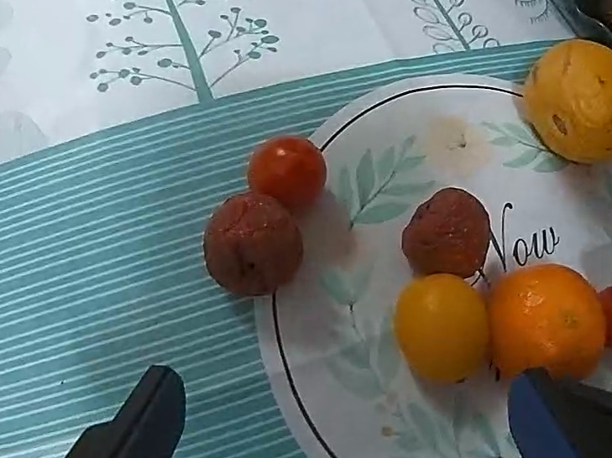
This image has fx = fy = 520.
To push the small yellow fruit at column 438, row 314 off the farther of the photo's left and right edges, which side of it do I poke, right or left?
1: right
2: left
1
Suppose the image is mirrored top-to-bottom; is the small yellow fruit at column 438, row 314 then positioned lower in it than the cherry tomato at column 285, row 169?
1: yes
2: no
2
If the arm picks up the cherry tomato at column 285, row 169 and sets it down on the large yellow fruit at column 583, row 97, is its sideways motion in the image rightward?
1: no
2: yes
2
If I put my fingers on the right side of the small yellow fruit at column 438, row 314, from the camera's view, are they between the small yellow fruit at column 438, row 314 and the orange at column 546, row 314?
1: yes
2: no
1
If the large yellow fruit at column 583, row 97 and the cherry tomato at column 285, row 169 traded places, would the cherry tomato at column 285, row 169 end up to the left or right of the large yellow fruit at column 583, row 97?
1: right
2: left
1
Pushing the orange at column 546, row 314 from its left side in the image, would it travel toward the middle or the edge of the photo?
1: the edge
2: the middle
1
